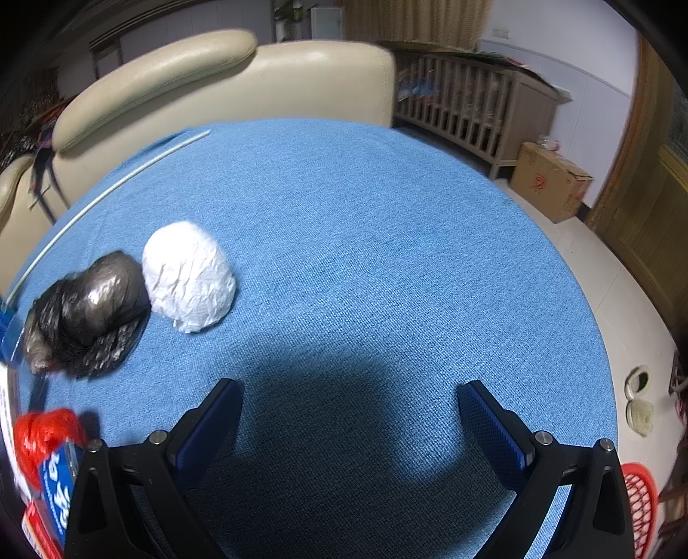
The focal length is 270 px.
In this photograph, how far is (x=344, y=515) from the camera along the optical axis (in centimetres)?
8.0

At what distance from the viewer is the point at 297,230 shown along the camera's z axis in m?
0.18

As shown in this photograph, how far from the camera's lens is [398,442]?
0.10 meters

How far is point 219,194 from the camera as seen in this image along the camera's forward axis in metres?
0.22

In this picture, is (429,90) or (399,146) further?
(429,90)

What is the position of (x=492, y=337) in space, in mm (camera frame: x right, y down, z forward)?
(78, 19, 127)

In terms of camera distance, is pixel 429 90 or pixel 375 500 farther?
pixel 429 90

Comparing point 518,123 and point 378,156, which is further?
point 518,123

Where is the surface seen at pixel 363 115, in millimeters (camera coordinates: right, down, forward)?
(40, -466, 537)

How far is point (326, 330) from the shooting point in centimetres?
13.2

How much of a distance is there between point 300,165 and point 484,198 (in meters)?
0.19

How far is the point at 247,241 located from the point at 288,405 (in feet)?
0.39

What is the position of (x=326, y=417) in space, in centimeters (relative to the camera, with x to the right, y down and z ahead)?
(-0.9, 4.9, 10.6)

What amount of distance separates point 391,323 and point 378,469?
72mm

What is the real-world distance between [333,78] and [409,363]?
61.8 centimetres

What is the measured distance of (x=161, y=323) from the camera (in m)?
0.13

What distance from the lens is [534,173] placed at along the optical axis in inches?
47.30

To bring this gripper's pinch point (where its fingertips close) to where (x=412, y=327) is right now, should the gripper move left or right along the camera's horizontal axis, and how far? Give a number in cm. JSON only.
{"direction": "right", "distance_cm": 3.2}

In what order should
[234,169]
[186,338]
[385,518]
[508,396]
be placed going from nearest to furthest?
1. [385,518]
2. [508,396]
3. [186,338]
4. [234,169]

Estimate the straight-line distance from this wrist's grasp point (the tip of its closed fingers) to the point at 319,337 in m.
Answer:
0.02

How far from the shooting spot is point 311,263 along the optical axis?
160 mm

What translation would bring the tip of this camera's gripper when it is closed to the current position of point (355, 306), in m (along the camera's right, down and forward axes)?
(0.003, -0.035, 0.011)

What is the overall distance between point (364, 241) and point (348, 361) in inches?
3.37

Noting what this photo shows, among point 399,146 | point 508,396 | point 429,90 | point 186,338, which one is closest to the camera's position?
point 508,396

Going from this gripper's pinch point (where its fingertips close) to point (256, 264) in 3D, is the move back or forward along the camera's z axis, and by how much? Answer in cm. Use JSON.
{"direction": "forward", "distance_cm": 3.1}

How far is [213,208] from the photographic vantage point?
0.674ft

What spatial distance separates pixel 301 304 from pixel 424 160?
0.23 meters
